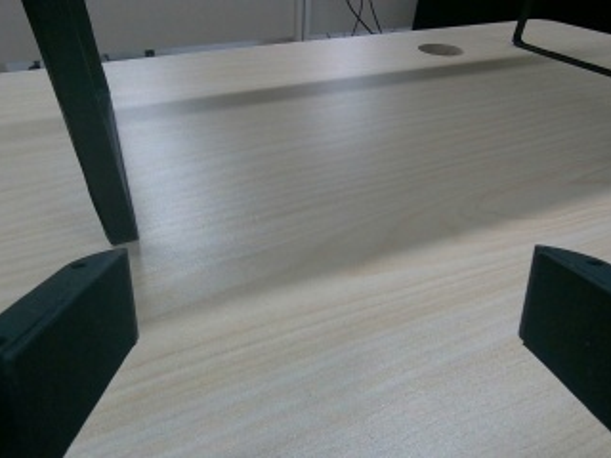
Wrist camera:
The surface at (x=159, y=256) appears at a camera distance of 25.5 centimeters.
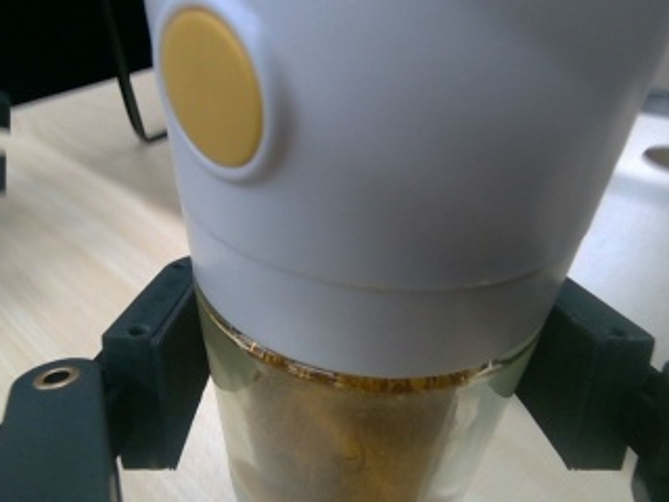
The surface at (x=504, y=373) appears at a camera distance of 7.3 centimeters.
